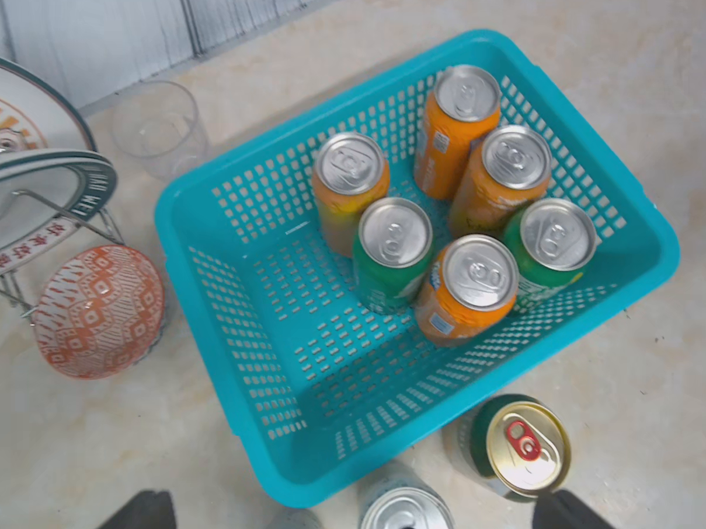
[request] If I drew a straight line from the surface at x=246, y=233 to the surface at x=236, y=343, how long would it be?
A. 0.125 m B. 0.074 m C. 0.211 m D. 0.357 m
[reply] A
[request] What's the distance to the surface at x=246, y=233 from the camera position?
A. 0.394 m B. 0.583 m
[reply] A
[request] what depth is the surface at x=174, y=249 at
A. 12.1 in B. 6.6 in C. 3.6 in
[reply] A
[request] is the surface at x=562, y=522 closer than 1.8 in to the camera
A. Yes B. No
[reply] B
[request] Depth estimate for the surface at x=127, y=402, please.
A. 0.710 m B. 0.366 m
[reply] B
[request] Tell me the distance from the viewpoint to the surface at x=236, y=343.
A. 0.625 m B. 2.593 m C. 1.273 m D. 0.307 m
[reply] D
